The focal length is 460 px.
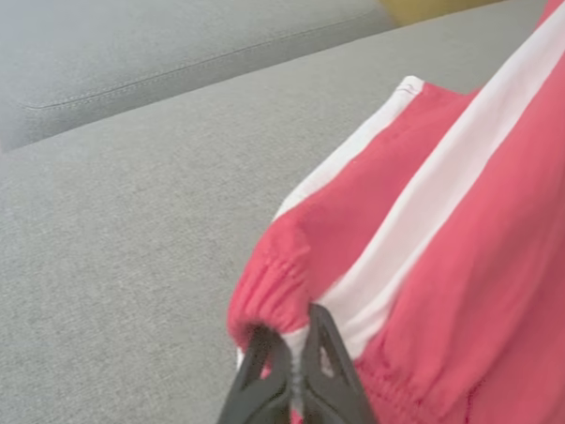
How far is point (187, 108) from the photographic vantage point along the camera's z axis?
41.0cm

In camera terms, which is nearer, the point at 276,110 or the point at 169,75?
the point at 276,110

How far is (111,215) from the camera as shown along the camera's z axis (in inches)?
11.55

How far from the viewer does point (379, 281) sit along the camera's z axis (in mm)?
118

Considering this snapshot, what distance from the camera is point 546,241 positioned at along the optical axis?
0.428ft

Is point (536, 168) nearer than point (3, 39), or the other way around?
point (536, 168)

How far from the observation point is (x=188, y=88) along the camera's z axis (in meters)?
0.587

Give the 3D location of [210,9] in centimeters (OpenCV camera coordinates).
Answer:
(-9.5, -26.4, 64.8)

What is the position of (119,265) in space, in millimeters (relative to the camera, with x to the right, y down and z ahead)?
(-92, 30, 259)

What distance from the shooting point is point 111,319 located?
230 millimetres

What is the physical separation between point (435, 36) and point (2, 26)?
62.0cm

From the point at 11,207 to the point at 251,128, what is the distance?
0.177 metres

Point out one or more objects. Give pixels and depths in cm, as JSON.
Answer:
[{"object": "garment", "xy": [518, 240], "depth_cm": 12.6}]

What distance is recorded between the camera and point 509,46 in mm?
433

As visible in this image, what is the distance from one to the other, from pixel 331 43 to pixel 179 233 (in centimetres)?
46.8

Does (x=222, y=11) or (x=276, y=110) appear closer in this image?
(x=276, y=110)

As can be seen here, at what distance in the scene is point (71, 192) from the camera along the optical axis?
12.61 inches

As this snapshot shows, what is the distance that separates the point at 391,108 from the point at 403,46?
15.9cm
